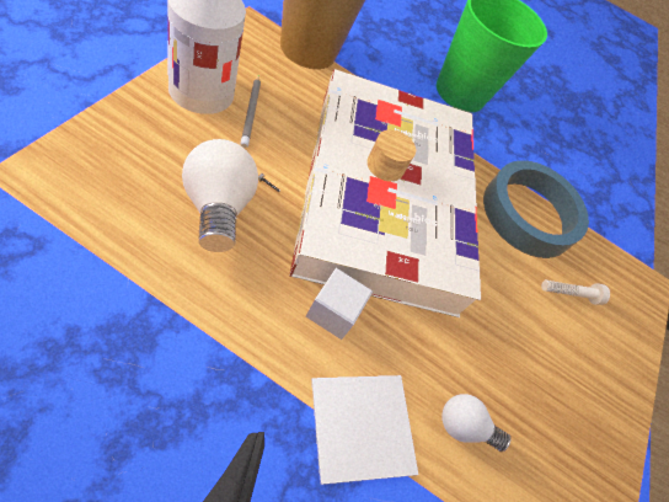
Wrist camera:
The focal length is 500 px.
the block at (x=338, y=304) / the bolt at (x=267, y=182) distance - 5.2 inches.
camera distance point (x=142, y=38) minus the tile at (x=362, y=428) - 5.3 inches.
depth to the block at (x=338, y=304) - 13.6 inches.
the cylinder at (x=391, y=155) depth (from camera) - 15.5 inches.
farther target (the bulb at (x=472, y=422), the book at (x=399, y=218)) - The book.
